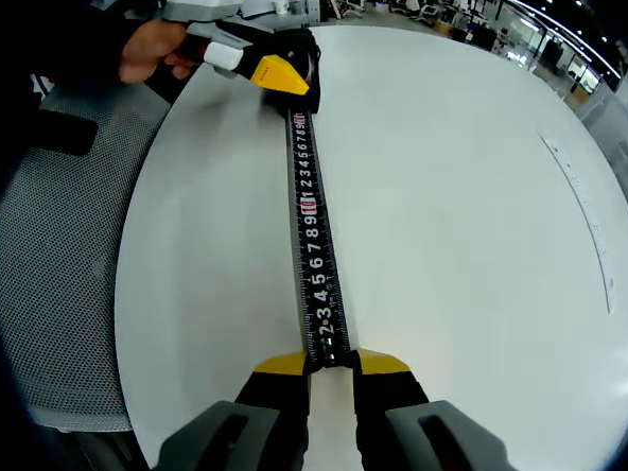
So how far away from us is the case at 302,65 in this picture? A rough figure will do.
16 cm
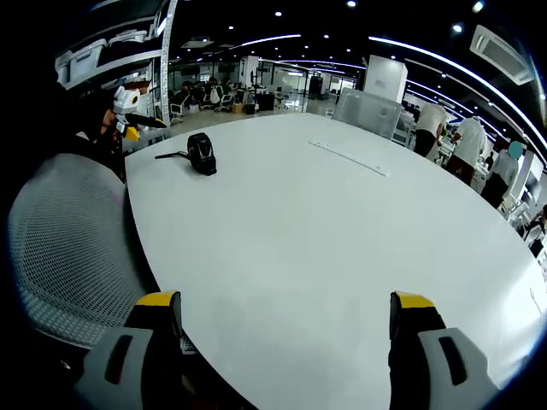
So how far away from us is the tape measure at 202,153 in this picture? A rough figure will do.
37 cm
